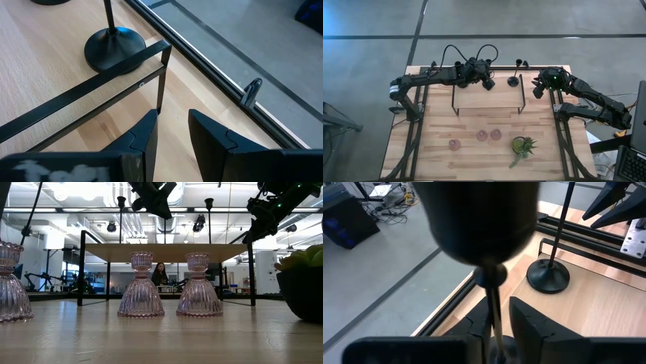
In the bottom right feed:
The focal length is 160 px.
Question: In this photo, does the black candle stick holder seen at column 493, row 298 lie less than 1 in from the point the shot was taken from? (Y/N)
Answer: N

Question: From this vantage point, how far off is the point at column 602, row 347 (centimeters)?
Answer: The depth is 3.6 cm.

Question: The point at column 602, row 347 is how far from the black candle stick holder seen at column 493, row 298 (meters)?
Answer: Best guess: 0.050 m.

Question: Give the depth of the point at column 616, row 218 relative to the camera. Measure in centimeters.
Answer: It's about 25.3 cm away.

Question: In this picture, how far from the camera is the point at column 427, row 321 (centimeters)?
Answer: The depth is 39.3 cm.

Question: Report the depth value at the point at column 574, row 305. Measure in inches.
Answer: Estimated at 9.4 in.

